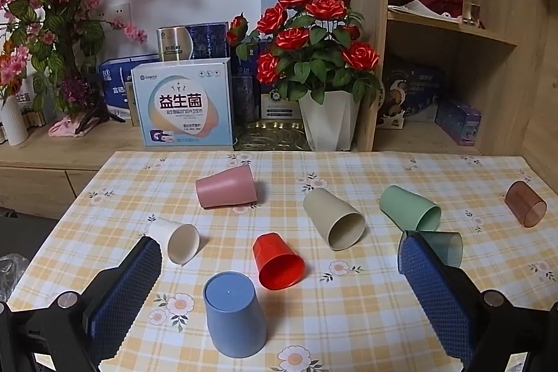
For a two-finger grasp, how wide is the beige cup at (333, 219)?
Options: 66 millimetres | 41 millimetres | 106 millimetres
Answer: 66 millimetres
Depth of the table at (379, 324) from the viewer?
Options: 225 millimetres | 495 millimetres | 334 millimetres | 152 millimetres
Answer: 334 millimetres
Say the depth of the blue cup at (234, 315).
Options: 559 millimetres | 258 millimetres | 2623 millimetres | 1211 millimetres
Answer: 258 millimetres
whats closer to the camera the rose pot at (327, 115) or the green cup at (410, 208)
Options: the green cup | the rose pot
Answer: the green cup
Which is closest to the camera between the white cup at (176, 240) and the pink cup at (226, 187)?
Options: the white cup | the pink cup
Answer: the white cup
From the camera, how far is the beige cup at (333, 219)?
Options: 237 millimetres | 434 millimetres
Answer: 434 millimetres
